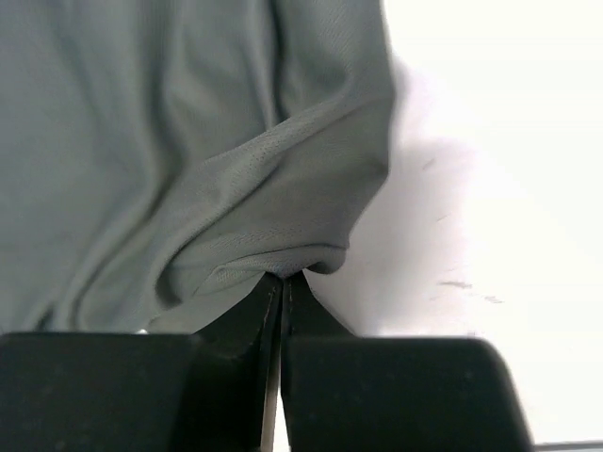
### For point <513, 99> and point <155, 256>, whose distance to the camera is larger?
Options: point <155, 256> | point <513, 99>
point <155, 256>

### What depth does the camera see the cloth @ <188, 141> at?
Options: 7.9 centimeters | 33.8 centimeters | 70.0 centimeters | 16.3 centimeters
16.3 centimeters

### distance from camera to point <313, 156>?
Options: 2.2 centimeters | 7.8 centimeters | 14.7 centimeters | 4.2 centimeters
14.7 centimeters

